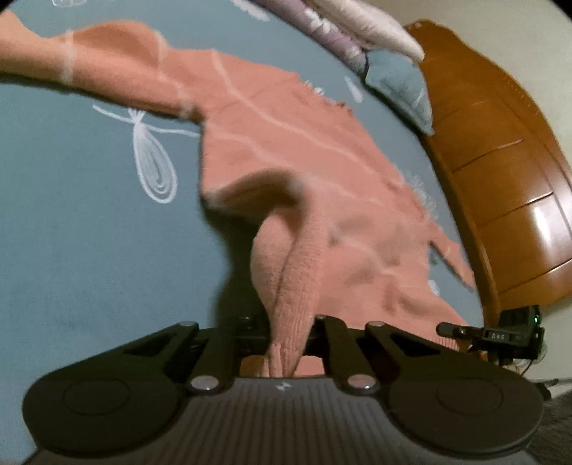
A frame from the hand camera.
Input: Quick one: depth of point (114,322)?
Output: 0.138 m
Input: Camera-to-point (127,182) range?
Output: 0.174 m
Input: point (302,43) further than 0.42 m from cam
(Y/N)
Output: Y
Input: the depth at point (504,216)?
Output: 0.722 m
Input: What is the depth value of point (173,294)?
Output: 0.170 m
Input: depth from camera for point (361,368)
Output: 0.063 m
